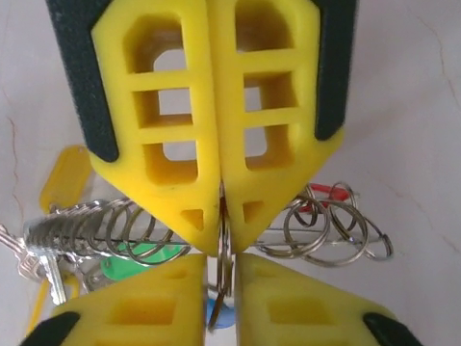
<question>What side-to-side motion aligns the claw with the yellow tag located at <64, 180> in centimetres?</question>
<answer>Left 9.8cm</answer>
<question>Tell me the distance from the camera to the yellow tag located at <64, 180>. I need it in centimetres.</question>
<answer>23.6cm</answer>
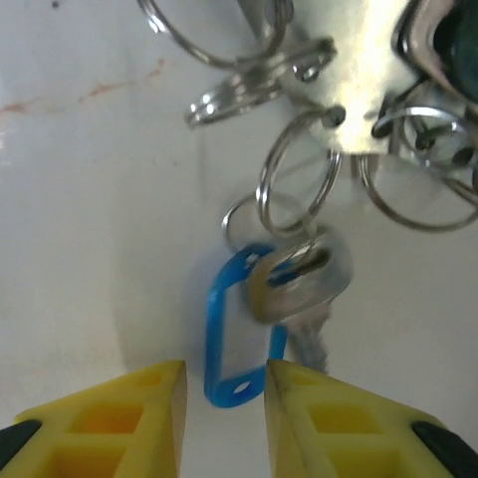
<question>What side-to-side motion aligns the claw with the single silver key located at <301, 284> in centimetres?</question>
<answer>Right 1.6cm</answer>
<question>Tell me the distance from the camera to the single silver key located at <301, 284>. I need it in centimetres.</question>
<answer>8.5cm</answer>
